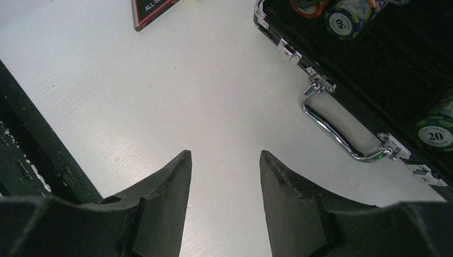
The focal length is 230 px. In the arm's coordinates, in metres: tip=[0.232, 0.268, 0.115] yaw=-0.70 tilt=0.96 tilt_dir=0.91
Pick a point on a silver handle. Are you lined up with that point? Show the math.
Silver handle: at (390, 149)
Going straight down, the gripper lands at: (231, 150)
Offset right in the image ≈ 0.155 m
Offset up in the image ≈ 0.002 m
Image right, in the arm's axes = (cos(yaw), sin(yaw)) = (cos(-0.70), sin(-0.70)) = (0.765, -0.644)
Image up, in the arm's axes = (-sin(yaw), cos(yaw)) = (0.644, 0.765)
Move = offset right * image right + offset up * image up = 0.155 * (0.765, -0.644) + 0.002 * (0.644, 0.765) = (0.120, -0.098) m
Target = tip + move = (0.232, 0.268) + (0.120, -0.098) = (0.352, 0.170) m
Distance to move = sqrt(0.120^2 + (-0.098)^2) = 0.155 m
Lined up (within 0.02 m)? 0.155 >= 0.02, so no
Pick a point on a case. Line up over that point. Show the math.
Case: at (382, 72)
Going straight down, the gripper lands at: (231, 150)
Offset right in the image ≈ 0.166 m
Offset up in the image ≈ 0.086 m
Image right, in the arm's axes = (cos(yaw), sin(yaw)) = (cos(-0.70), sin(-0.70)) = (0.765, -0.644)
Image up, in the arm's axes = (-sin(yaw), cos(yaw)) = (0.644, 0.765)
Move = offset right * image right + offset up * image up = 0.166 * (0.765, -0.644) + 0.086 * (0.644, 0.765) = (0.182, -0.041) m
Target = tip + move = (0.232, 0.268) + (0.182, -0.041) = (0.414, 0.227) m
Distance to move = sqrt(0.182^2 + (-0.041)^2) = 0.187 m
Lined up before moving (within 0.02 m)? 0.187 >= 0.02, so no
